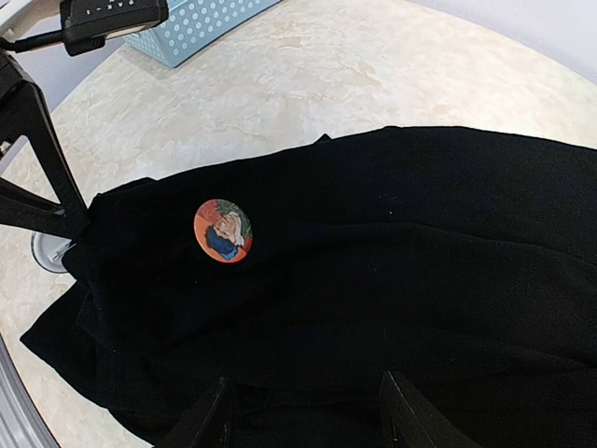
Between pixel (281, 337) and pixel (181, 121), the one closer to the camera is pixel (281, 337).
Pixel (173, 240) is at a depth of 19.0 cm.
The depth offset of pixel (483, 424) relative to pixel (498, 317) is -3.1 cm.
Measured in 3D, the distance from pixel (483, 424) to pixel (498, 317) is 7.4 cm.
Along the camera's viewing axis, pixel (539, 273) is 19.1 cm out.
